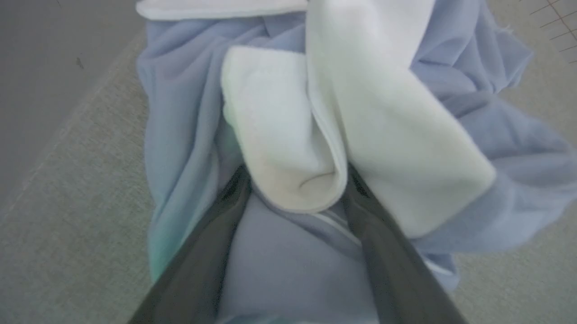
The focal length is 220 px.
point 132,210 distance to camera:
4.8 in
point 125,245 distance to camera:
4.7 in
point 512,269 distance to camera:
6.0 in
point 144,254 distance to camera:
4.7 in
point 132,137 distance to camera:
5.1 in
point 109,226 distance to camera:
4.7 in
